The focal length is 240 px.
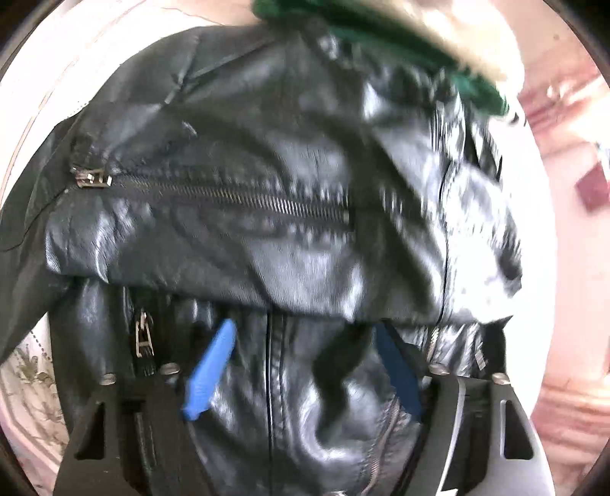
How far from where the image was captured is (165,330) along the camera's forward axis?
12.1 centimetres

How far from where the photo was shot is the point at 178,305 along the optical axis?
12.3cm

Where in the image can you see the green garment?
(381, 41)

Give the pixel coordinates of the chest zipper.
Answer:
[214, 194]

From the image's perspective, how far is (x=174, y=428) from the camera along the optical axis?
4.3 cm
